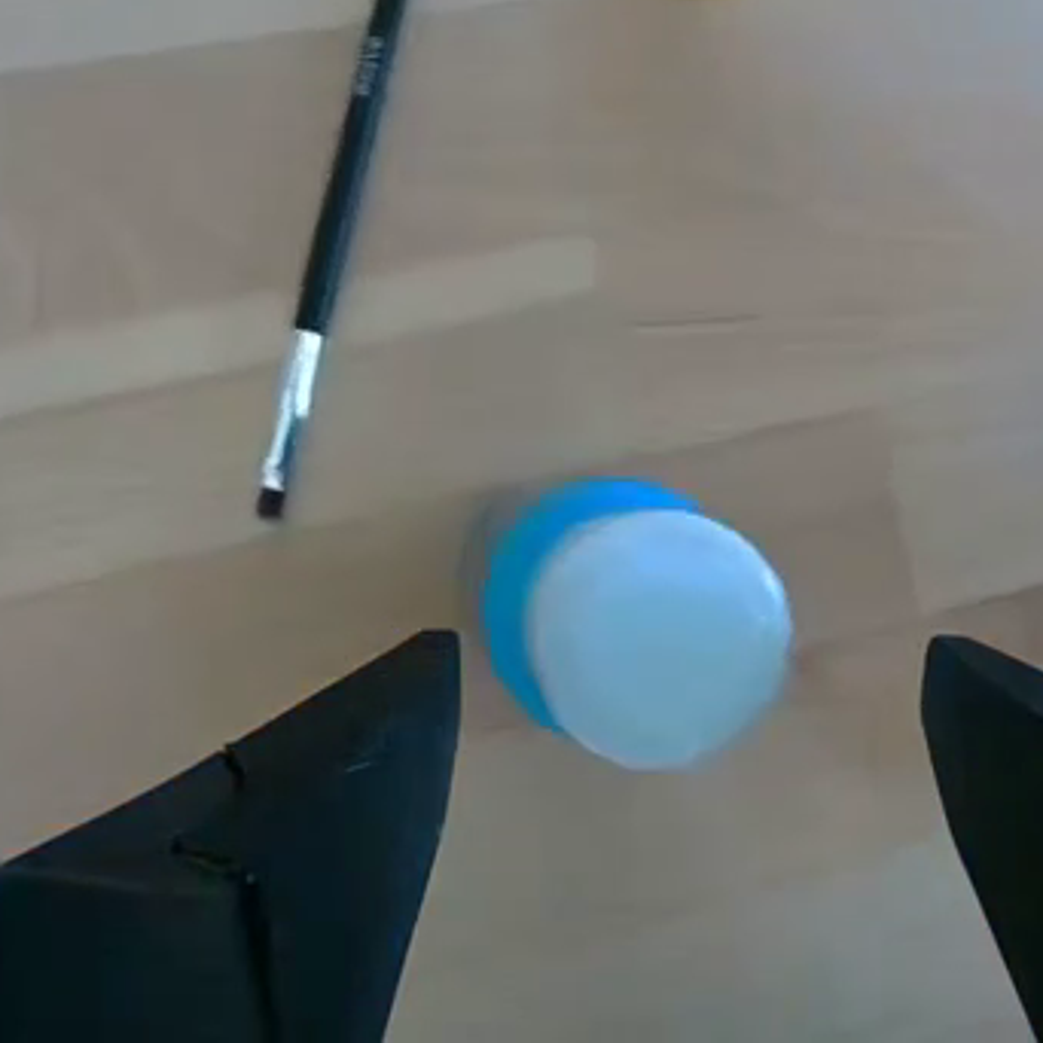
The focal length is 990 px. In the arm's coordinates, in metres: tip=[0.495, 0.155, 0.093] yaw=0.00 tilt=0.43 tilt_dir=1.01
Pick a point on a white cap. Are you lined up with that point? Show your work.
White cap: at (660, 617)
Where the gripper would land: (688, 676)
Error right in the picture: about -0.006 m
Error up in the picture: about 0.008 m
Picture right, in the arm's axes = (cos(yaw), sin(yaw)) = (cos(0.00), sin(0.00)) = (1.000, 0.000)
Picture up, in the arm's axes = (-sin(yaw), cos(yaw)) = (0.000, 1.000)
Move = error right * picture right + error up * picture up = -0.006 * (1.000, 0.000) + 0.008 * (0.000, 1.000) = (-0.006, 0.008) m
Goal = tip + move = (0.495, 0.155) + (-0.006, 0.008) = (0.489, 0.163) m
Distance to move = sqrt((-0.006)^2 + 0.008^2) = 0.010 m
Lined up (within 0.02 m)? 0.010 < 0.02, so yes
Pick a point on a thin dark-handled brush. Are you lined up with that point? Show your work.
Thin dark-handled brush: at (327, 215)
Where the gripper would land: (688, 676)
Error right in the picture: about -0.042 m
Error up in the picture: about 0.076 m
Picture right, in the arm's axes = (cos(yaw), sin(yaw)) = (cos(0.00), sin(0.00)) = (1.000, 0.000)
Picture up, in the arm's axes = (-sin(yaw), cos(yaw)) = (0.000, 1.000)
Move = error right * picture right + error up * picture up = -0.042 * (1.000, 0.000) + 0.076 * (0.000, 1.000) = (-0.042, 0.076) m
Goal = tip + move = (0.495, 0.155) + (-0.042, 0.076) = (0.453, 0.231) m
Distance to move = sqrt((-0.042)^2 + 0.076^2) = 0.087 m
Lined up (within 0.02 m)? 0.087 >= 0.02, so no
